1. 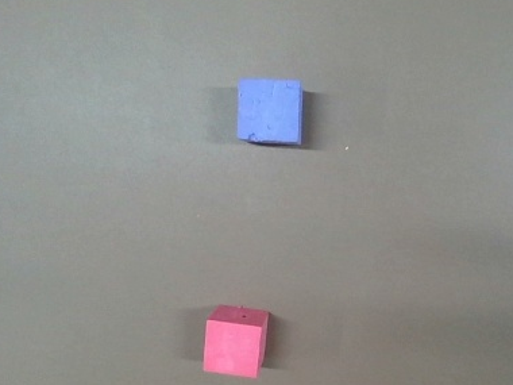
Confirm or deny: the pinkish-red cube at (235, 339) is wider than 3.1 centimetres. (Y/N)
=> Y.
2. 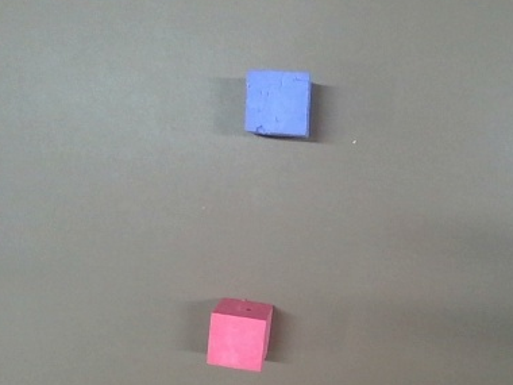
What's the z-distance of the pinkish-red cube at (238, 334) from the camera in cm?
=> Maybe 55.9 centimetres.
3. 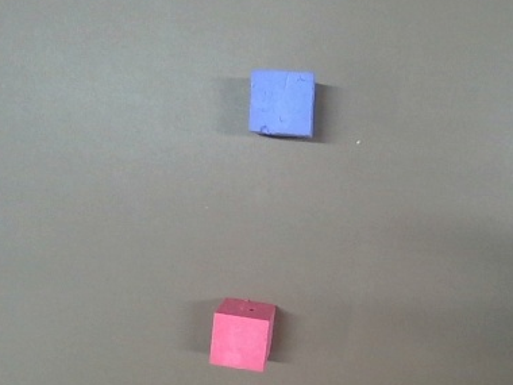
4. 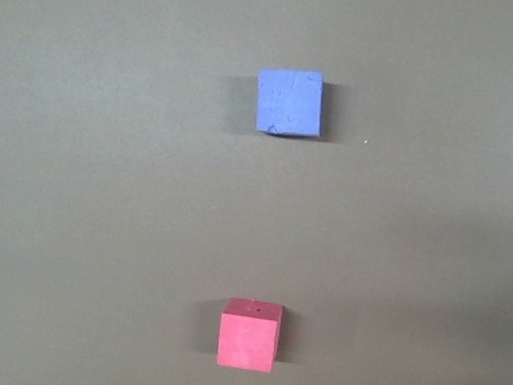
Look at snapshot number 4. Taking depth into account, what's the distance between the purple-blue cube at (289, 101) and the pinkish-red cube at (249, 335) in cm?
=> About 24.2 centimetres, straight-line.
